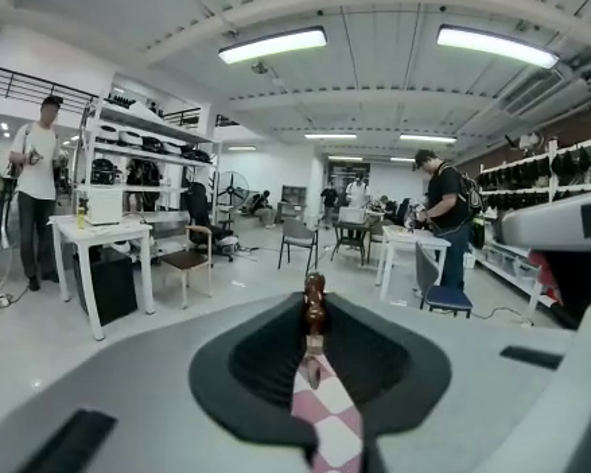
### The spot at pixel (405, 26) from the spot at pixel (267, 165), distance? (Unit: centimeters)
425.4

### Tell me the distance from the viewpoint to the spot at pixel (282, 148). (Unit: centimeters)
476.0

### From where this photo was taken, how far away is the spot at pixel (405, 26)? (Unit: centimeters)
113.6

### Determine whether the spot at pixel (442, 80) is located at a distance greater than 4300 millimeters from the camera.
nope

